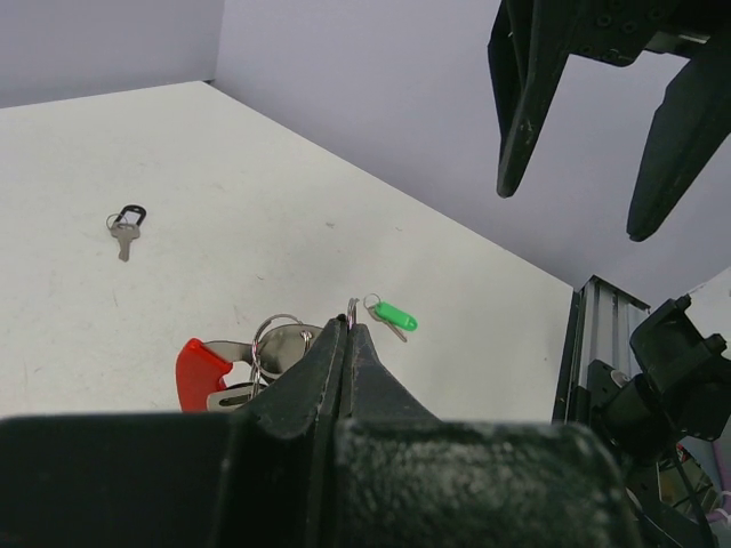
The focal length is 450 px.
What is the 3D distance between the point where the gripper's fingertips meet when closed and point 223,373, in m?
0.06

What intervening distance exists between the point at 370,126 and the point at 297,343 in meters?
0.64

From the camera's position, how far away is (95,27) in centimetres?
58.6

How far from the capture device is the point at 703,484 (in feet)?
1.43

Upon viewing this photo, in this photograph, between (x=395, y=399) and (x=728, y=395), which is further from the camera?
(x=728, y=395)

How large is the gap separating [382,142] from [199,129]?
11.18 inches

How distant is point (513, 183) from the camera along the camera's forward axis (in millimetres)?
163

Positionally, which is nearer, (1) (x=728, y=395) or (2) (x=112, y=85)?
(1) (x=728, y=395)

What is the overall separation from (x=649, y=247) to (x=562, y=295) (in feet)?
0.48

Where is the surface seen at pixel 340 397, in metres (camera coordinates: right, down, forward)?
(-0.004, 0.023, 0.086)

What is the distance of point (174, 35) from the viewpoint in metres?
0.70

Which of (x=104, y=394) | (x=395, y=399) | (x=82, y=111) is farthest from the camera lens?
(x=82, y=111)

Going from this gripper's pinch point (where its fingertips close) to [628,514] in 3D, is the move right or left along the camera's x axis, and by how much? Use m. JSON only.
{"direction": "right", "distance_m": 0.023}

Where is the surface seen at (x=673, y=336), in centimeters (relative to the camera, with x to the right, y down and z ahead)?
(25.6, 4.7, 36.6)

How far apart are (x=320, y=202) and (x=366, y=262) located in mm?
121

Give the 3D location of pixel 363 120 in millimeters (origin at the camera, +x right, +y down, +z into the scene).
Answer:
(1, -261, 737)

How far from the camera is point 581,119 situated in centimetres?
59.9

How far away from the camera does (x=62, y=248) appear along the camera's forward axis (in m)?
0.39

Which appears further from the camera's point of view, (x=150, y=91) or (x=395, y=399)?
(x=150, y=91)

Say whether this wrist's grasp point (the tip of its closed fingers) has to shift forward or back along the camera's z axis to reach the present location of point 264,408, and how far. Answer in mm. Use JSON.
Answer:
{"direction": "back", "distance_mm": 71}

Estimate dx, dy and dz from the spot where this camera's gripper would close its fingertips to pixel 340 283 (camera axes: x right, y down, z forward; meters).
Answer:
(-0.019, -0.012, 0.335)

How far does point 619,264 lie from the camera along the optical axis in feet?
2.17

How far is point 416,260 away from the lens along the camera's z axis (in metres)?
0.57

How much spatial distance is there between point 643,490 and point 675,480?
66 mm

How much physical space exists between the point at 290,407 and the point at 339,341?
43 mm

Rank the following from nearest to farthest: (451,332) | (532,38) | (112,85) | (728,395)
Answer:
(532,38), (728,395), (451,332), (112,85)

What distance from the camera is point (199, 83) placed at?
2.502ft
